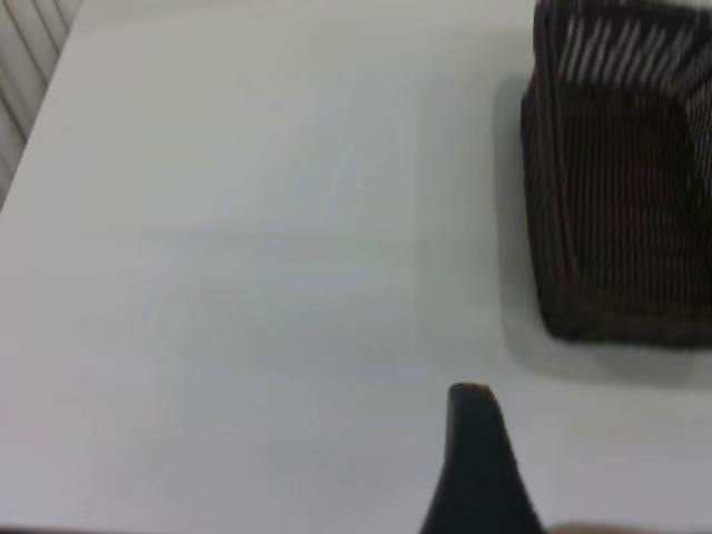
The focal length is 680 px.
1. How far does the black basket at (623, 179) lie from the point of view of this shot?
23.3 in
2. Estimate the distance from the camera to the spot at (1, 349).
19.6 in
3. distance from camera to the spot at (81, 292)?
20.6 in
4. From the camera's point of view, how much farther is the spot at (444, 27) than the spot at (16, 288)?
6.3 in
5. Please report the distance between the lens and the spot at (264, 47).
25.9 in
